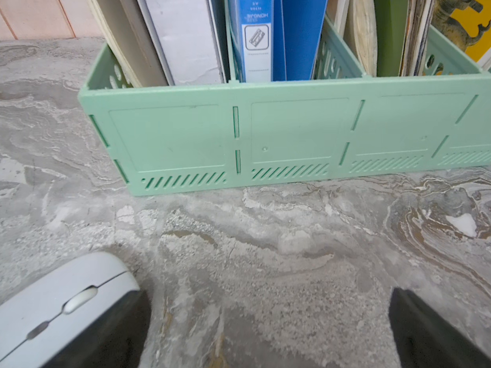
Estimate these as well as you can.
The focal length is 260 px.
Break down the path from the hand to the storage box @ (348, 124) into its three gripper-frame parts.

Approximately 5 centimeters to the right, 3 centimeters up and 10 centimeters forward.

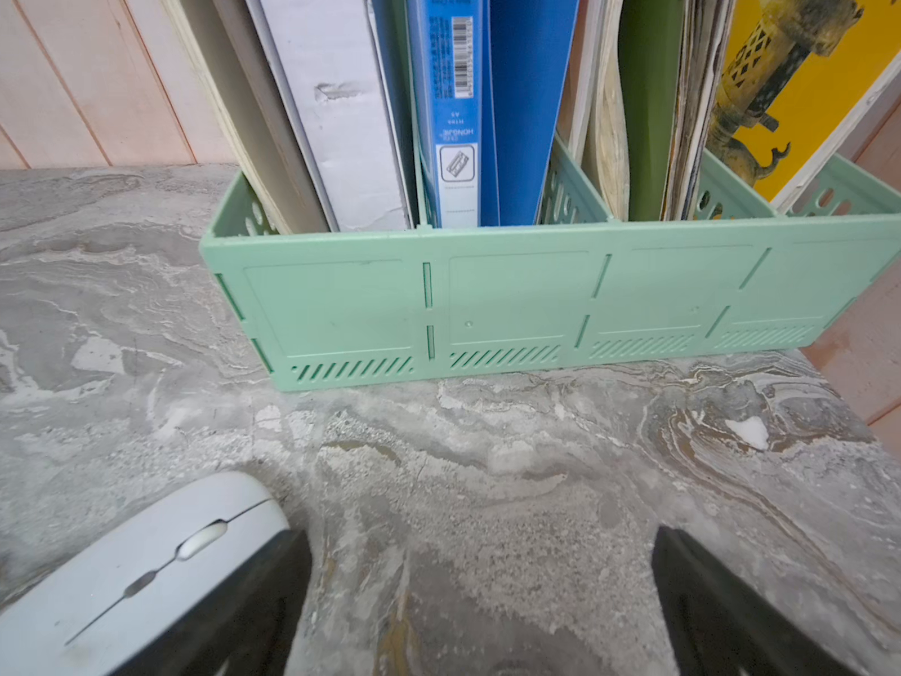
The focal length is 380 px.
Break down the path from the hand to the storage box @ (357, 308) into its three gripper-frame parts.

Approximately 6 centimeters to the left, 2 centimeters up and 9 centimeters forward.

